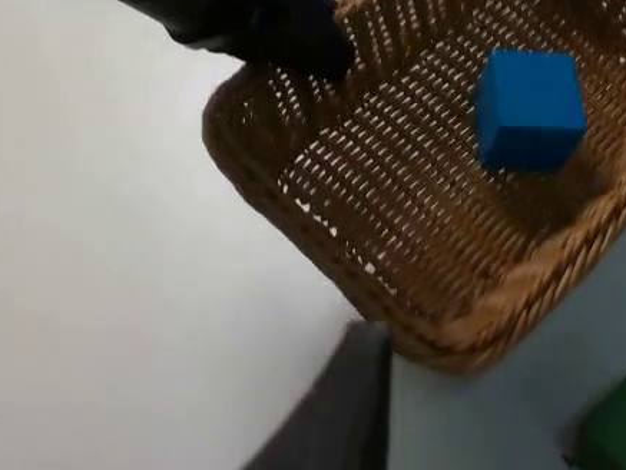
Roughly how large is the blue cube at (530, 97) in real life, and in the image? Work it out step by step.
Physical size ~ 7.1 cm
Opposite edges: (530, 52), (530, 171)
Apparent size = 171 - 52 = 119 px
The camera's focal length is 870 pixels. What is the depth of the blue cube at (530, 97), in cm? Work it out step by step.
Distance = focal length * physical size / apparent size = 870 * 7.1 / 119 = 51.9 cm
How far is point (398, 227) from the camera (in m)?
0.508
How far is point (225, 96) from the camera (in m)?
0.442
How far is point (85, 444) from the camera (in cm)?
48.0
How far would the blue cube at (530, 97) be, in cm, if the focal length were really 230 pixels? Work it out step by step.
Distance = focal length * physical size / apparent size = 230 * 7.1 / 119 = 13.7 cm
